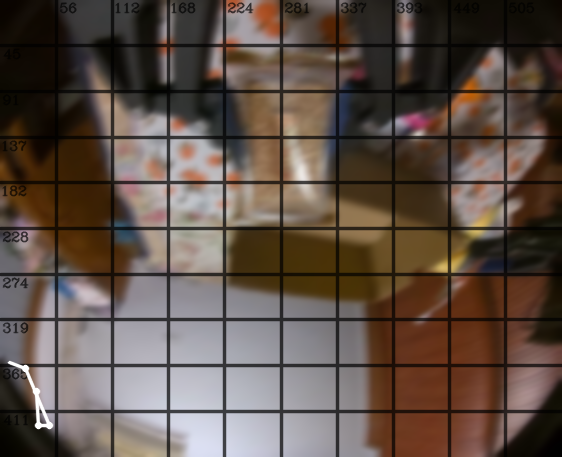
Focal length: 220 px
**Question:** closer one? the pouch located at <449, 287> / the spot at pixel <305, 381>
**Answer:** The pouch located at <449, 287>.

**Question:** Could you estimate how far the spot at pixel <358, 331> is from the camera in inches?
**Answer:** 82.3 in.

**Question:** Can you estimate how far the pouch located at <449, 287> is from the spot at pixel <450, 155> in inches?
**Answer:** 8.3 in.

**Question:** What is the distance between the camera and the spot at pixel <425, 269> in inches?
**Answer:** 11.6 in.

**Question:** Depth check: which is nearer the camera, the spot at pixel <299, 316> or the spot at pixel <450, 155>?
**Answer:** The spot at pixel <450, 155>.

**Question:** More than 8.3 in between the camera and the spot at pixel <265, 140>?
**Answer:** No.

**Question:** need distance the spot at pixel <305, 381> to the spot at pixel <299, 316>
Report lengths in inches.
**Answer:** 27.2 in.

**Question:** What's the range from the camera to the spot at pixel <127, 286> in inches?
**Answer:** 65.9 in.

